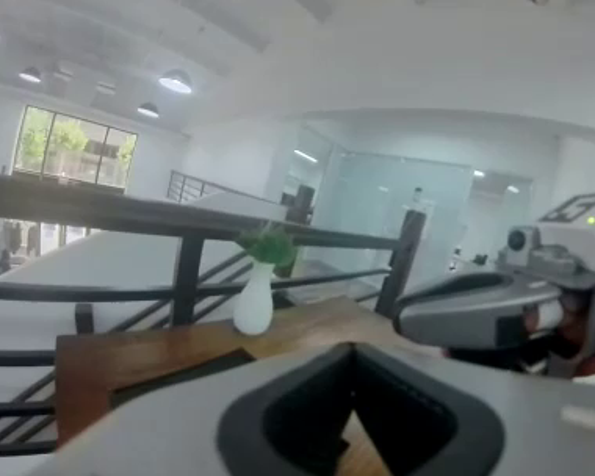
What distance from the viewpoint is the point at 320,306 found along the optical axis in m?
0.91

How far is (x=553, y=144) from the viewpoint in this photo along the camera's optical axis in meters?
1.95

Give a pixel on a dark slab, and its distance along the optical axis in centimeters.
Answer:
[182, 376], 34.3 centimeters

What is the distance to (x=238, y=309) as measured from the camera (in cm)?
62.2

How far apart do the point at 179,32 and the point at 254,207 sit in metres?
3.83

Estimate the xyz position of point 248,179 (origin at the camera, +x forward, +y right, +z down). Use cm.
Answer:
(386.6, -82.5, -95.9)

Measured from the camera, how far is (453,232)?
305.1cm

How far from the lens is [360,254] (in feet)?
13.85

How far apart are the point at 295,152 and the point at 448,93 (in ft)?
8.26

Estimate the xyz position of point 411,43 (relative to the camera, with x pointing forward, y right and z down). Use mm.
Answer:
(1750, 1050, -1967)

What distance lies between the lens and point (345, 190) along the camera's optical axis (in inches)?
176.66

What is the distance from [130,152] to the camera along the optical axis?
5.25m

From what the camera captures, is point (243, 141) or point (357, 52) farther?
point (243, 141)

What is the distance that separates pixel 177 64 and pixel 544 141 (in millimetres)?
6739

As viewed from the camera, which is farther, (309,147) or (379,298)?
(309,147)

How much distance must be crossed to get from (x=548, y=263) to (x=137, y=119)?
706.9 cm

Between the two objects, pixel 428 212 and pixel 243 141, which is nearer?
pixel 428 212

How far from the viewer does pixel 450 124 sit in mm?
3022
